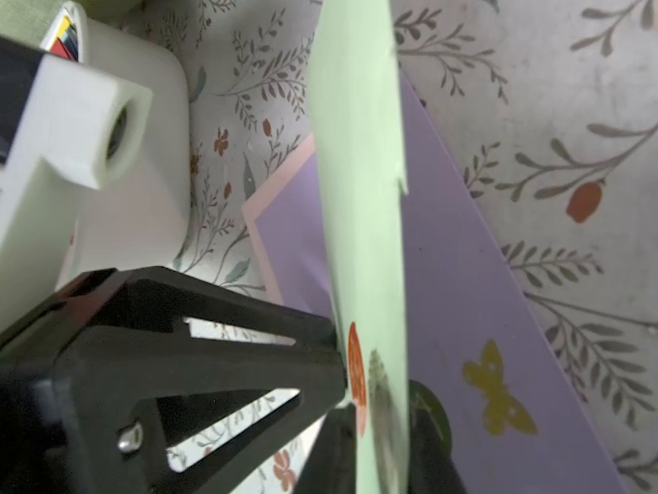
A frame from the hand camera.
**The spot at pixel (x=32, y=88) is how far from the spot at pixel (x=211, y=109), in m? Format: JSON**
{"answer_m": 0.148}

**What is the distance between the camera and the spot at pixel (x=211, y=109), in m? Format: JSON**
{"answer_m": 0.259}

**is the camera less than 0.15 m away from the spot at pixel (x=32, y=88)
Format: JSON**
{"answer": true}

